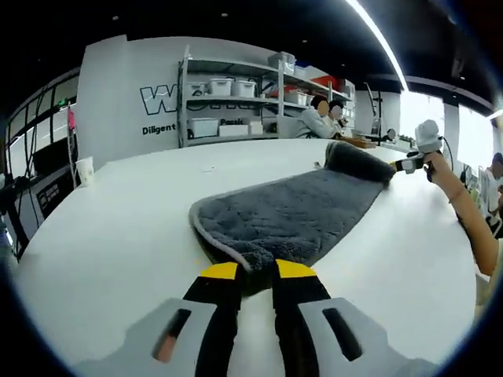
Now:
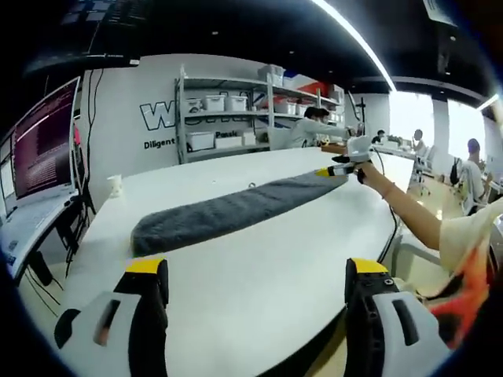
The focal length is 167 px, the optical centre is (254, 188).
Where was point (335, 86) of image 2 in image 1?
[346, 81]
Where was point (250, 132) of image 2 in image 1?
[257, 121]
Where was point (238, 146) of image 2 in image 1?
[243, 135]
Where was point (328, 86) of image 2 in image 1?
[339, 80]
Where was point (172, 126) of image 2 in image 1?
[173, 111]
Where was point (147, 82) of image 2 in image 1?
[149, 64]
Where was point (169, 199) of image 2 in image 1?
[140, 192]
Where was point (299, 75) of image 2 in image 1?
[310, 66]
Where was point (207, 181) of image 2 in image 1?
[204, 167]
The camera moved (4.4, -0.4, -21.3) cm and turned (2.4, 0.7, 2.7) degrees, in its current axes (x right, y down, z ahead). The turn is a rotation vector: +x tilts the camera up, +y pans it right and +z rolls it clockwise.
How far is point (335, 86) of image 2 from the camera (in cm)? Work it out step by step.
In image 1: (346, 81)
Lens distortion: too large to triangulate
Depth: about 401.5 cm
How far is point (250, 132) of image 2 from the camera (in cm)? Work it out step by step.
In image 1: (257, 121)
Lens distortion: small
Without the rotation = (257, 121) rotated by (-2.4, -0.7, -2.7) degrees = (252, 129)
Parallax in y = 129 - 132 = -3 px, too small to triangulate
Depth: about 287.2 cm
